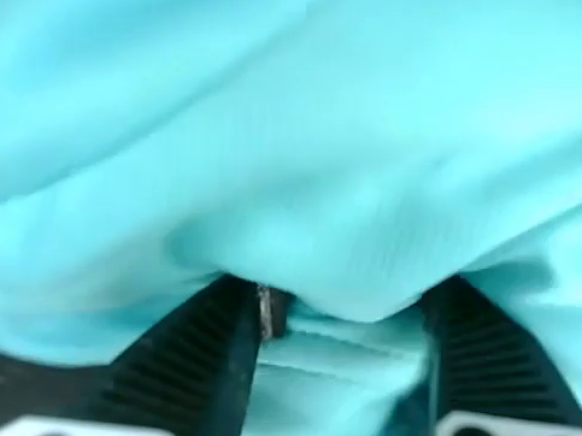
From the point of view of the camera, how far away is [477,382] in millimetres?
91

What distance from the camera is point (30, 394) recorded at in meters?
0.207

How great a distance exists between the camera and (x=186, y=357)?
0.098 m

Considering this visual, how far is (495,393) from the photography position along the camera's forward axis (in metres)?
0.089

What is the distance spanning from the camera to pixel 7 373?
205mm

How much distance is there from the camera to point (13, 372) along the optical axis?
203 mm

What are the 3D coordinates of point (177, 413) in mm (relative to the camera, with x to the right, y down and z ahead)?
(-17, 30, 87)

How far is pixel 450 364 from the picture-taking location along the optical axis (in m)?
0.094

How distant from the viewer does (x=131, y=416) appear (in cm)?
8.5

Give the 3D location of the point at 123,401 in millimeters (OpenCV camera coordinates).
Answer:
(-26, 28, 88)

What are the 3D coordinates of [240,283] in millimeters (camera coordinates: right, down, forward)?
(-11, 14, 118)

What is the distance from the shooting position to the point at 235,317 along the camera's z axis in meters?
0.109
